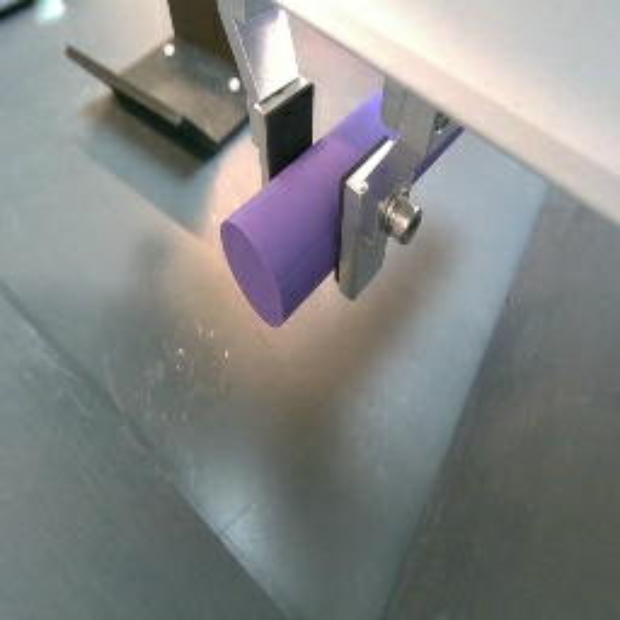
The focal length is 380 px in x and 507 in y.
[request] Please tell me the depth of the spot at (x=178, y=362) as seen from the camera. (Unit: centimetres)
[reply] 19.7 centimetres
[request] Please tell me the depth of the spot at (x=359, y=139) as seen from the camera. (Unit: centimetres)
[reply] 13.5 centimetres
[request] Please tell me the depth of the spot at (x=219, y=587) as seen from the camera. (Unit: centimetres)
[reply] 13.1 centimetres
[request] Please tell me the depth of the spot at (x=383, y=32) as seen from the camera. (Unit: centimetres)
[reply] 7.2 centimetres
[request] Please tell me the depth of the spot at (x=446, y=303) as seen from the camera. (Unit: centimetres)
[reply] 21.3 centimetres
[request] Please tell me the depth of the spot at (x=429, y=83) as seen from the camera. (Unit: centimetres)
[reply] 6.9 centimetres
